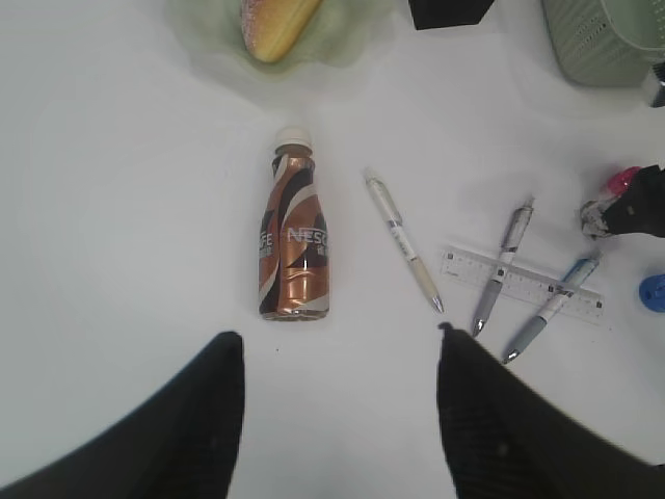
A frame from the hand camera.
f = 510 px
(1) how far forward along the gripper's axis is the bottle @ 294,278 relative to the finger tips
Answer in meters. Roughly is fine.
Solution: 0.25m forward.
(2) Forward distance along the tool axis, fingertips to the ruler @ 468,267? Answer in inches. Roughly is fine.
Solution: 13in from the fingertips.
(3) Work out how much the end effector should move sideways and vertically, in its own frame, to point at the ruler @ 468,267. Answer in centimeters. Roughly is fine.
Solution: The in-plane displacement from the gripper axis to the ruler @ 468,267 amounts to 12cm right and 13cm down.
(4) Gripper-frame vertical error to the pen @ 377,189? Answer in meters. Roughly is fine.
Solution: In the gripper frame, the vertical correction needed to align with the pen @ 377,189 is 0.06m down.
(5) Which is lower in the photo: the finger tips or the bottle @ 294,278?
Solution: The finger tips are lower in the photo.
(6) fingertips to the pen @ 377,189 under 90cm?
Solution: Yes.
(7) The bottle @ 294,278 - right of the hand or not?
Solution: No.
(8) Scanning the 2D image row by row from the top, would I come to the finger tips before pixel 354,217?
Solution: No.
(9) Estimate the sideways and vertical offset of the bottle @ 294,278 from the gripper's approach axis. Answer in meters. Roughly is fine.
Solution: The sideways and vertical offset from the gripper's axis to the bottle @ 294,278 is 0.03m left and 0.10m down.
